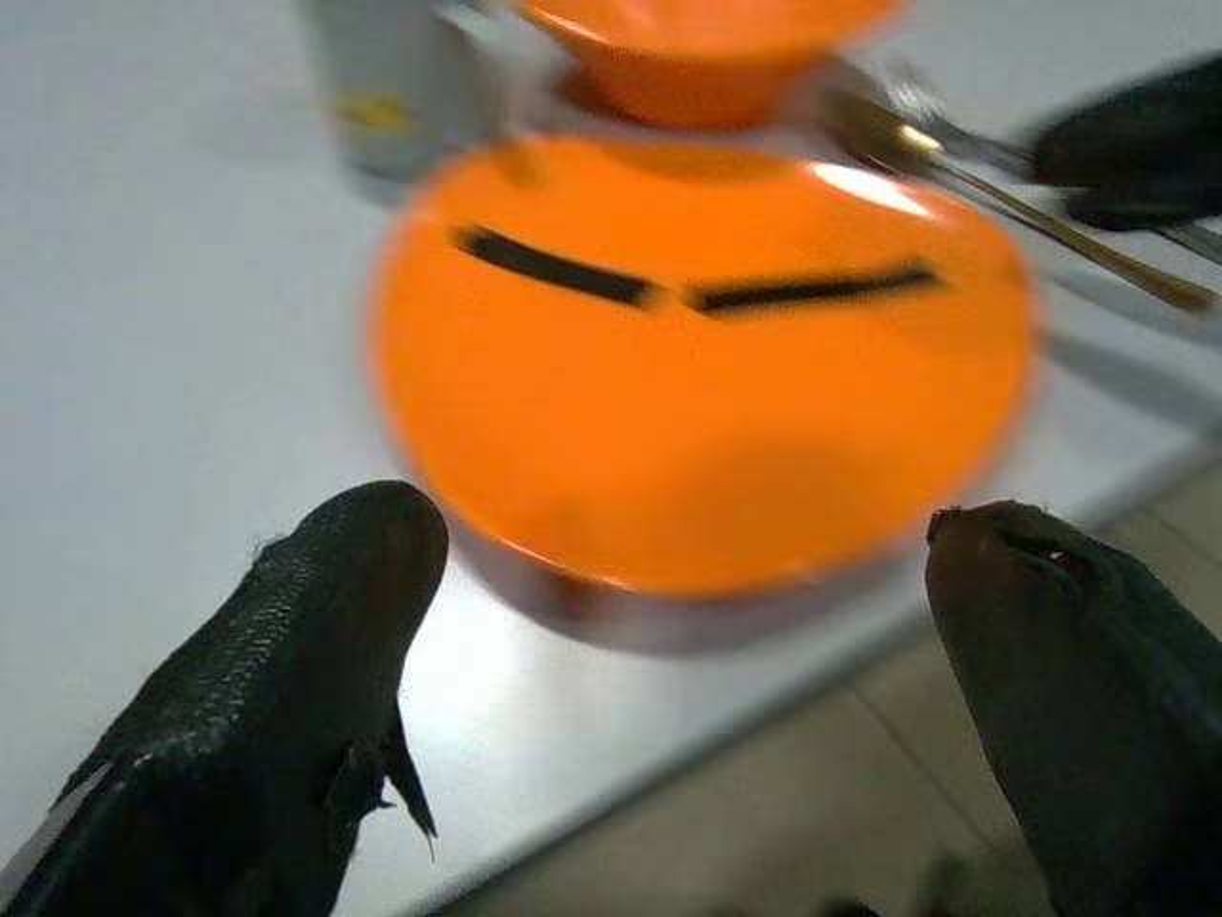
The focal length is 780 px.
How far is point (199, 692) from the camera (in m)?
0.062
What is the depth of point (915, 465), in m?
0.228
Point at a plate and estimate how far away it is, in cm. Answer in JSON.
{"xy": [688, 365], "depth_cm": 26.0}
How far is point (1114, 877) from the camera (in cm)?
6.8
